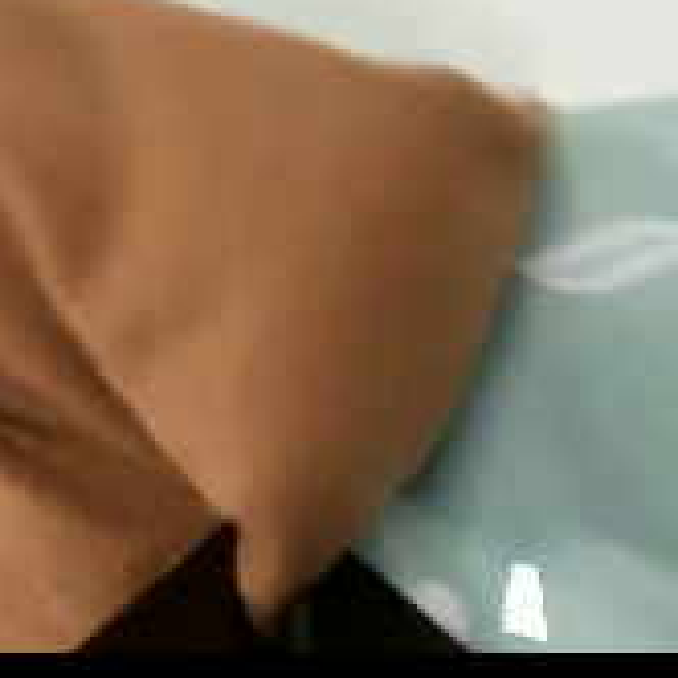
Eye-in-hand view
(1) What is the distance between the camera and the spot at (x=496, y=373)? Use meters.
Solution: 0.150 m
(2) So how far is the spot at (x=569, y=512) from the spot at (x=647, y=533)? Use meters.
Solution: 0.012 m
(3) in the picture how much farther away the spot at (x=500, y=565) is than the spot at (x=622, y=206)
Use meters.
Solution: 0.033 m
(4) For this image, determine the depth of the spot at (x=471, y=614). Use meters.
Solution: 0.169 m
